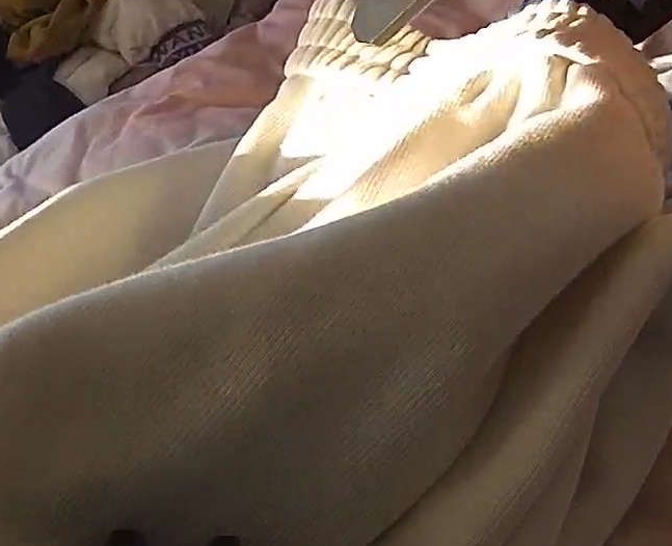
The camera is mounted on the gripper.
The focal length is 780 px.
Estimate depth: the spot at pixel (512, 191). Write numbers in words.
fifteen centimetres

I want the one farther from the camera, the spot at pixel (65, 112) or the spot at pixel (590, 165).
the spot at pixel (65, 112)

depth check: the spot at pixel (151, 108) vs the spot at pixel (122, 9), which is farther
the spot at pixel (122, 9)

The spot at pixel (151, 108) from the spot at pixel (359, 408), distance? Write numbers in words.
forty-seven centimetres

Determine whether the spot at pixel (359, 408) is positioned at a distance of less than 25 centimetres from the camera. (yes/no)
yes

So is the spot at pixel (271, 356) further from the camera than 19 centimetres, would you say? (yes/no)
no

